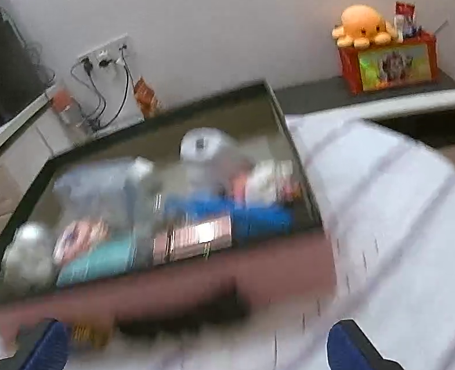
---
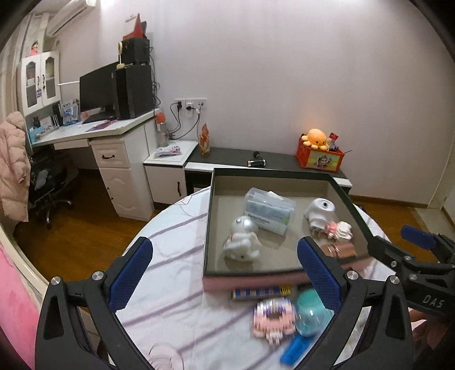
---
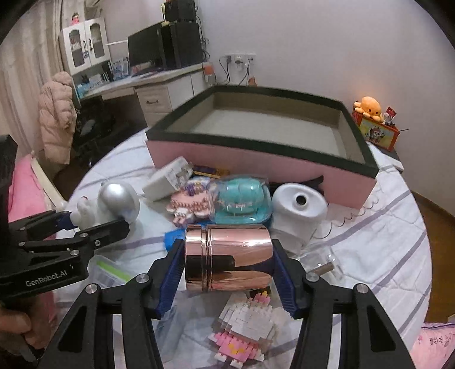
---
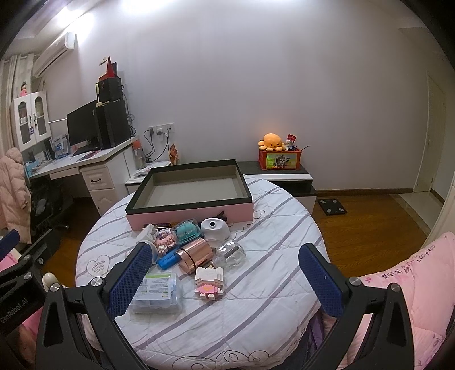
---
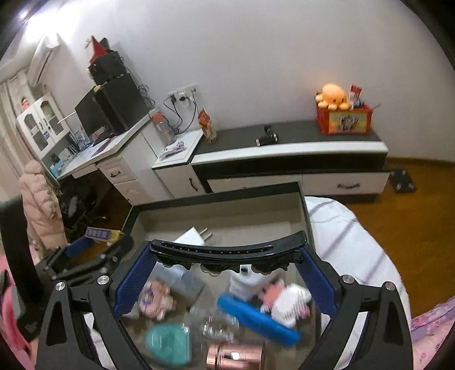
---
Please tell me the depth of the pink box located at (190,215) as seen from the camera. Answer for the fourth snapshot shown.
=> 36.2 centimeters
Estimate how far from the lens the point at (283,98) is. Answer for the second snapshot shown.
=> 110.6 centimeters
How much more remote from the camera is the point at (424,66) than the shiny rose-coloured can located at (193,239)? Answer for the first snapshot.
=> 81.1 centimeters
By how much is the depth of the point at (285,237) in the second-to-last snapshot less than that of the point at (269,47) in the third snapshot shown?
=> 65.9 centimeters
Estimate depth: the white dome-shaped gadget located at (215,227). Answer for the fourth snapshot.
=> 30.8 centimeters
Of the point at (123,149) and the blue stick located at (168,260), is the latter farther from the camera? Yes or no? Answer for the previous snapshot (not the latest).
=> no
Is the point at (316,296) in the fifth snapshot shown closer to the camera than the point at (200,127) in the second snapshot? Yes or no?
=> yes
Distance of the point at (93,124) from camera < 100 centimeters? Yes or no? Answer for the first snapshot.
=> no
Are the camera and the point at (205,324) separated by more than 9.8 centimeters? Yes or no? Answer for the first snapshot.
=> yes
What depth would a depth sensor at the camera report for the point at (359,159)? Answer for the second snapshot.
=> 125.2 centimeters
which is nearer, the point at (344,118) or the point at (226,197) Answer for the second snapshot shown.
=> the point at (226,197)
